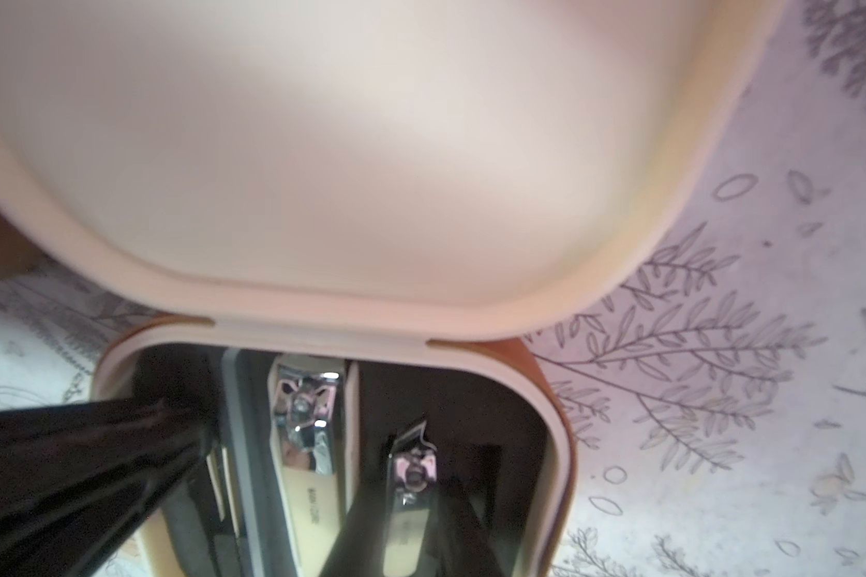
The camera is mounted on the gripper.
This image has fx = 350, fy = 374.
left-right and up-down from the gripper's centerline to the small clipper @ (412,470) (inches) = right: 0.0, then up: 0.6
